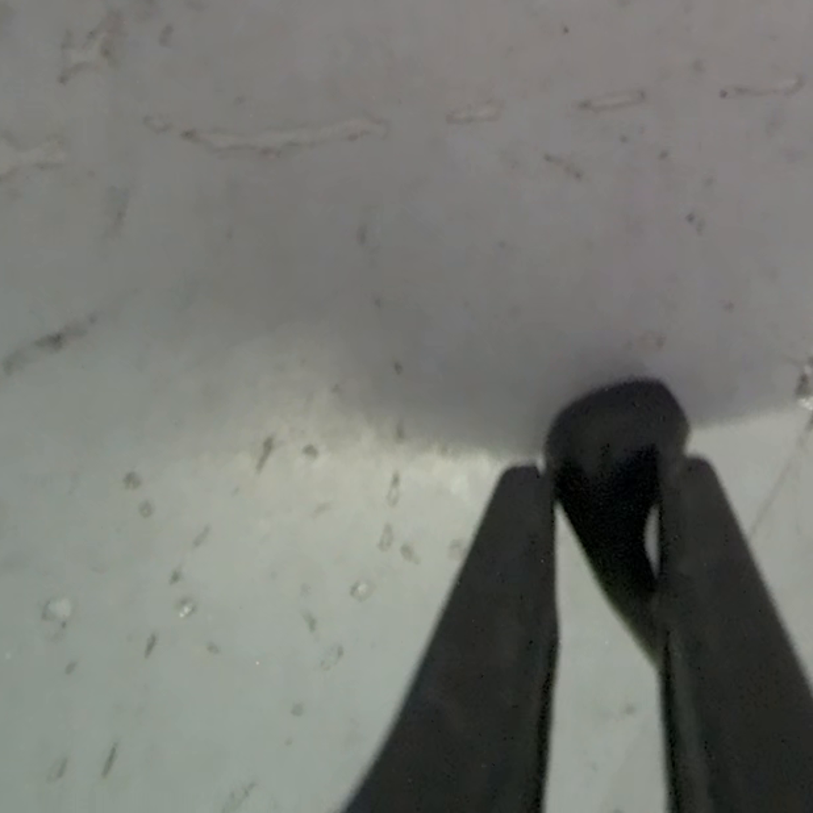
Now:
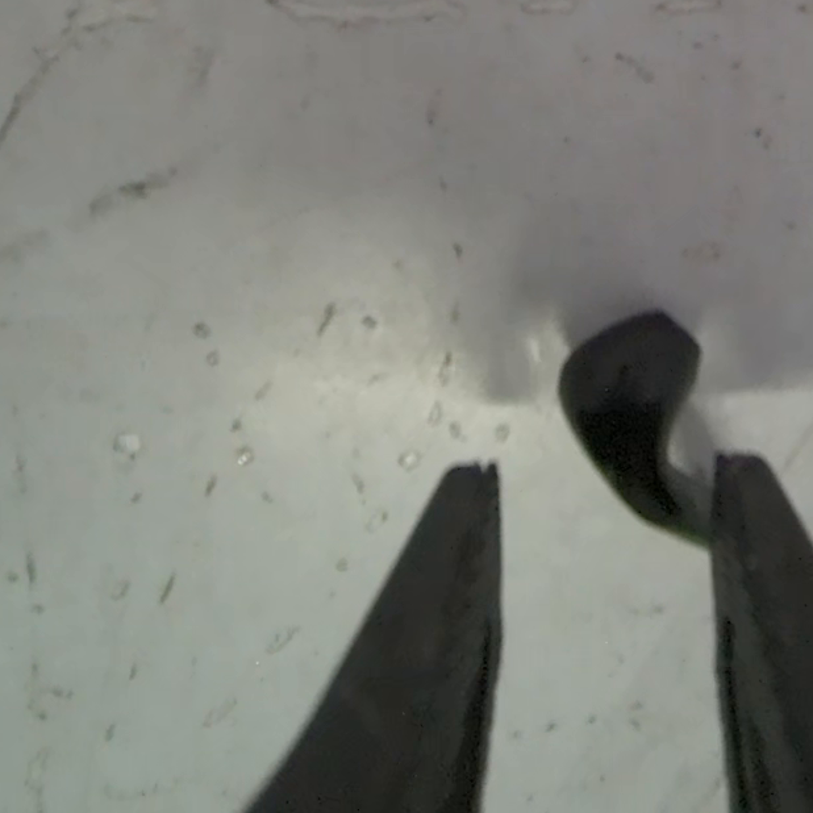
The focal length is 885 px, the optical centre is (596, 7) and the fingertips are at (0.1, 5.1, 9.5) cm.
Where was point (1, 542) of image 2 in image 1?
out of view
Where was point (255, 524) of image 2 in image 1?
[202, 678]
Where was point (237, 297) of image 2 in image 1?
[168, 442]
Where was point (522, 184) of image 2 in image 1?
[460, 293]
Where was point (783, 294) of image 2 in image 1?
[728, 374]
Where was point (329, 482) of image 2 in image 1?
[279, 623]
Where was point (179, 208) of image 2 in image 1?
[101, 356]
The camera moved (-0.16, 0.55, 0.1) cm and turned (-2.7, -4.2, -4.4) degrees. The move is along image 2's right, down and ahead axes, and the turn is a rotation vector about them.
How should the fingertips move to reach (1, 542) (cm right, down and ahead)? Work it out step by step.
In image 1: out of view, so can't triangulate
Estimated depth ≈ 11.3 cm
Right of the camera ≈ -7.6 cm
Down from the camera ≈ 6.4 cm
From the fingertips = (right, down, depth) − fingertips = (-7.6, 6.4, 11.3) − (0.1, 5.1, 9.5) = (-7.7, 1.3, 1.8) cm
Is that point where the fingertips would close? no
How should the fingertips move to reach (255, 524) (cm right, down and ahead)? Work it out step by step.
In image 1: (202, 678)
Lens distortion: small, but non-square pixels can throw off triangulation
Estimated depth ≈ 11.3 cm
Right of the camera ≈ -4.4 cm
Down from the camera ≈ 6.2 cm
From the fingertips = (right, down, depth) − fingertips = (-4.4, 6.2, 11.3) − (0.1, 5.1, 9.5) = (-4.5, 1.1, 1.8) cm
Is that point where the fingertips would close? maybe
